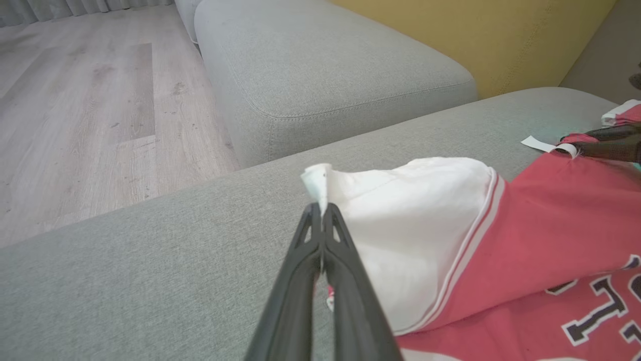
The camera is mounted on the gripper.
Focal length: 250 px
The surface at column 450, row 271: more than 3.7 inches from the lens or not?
Yes
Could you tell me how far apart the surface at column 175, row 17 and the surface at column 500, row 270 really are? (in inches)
111.3 inches
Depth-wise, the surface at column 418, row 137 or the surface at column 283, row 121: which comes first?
The surface at column 418, row 137
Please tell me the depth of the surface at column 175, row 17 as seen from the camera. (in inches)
81.1 inches
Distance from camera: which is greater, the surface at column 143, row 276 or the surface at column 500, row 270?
The surface at column 143, row 276
